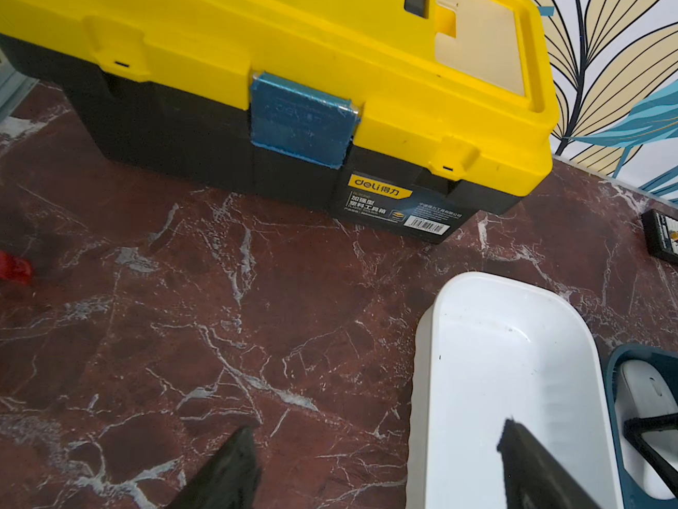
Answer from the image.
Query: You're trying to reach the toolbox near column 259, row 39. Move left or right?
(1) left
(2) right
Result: 1
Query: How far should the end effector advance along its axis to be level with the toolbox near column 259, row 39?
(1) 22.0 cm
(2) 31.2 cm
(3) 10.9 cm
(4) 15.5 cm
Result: 4
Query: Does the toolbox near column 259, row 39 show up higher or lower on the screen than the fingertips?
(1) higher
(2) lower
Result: 1
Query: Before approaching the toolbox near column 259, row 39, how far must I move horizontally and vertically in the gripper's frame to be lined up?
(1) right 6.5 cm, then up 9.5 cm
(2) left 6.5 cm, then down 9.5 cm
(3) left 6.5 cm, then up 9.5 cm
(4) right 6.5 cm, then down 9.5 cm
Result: 3
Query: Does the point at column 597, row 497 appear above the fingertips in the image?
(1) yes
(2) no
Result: 2
